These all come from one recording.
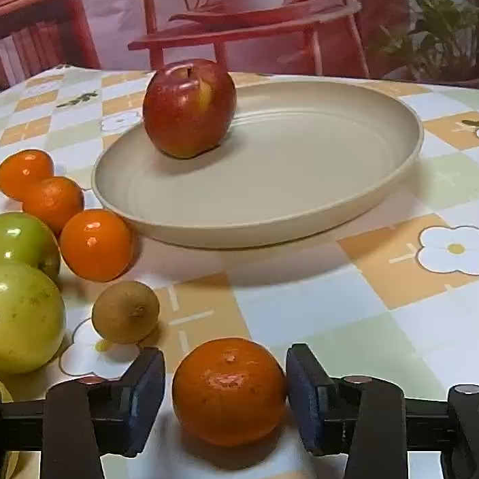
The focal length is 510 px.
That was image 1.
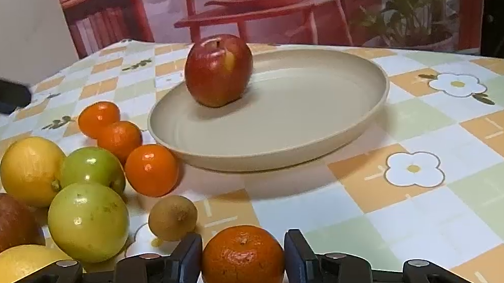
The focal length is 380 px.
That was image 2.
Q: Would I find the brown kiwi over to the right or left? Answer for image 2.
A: left
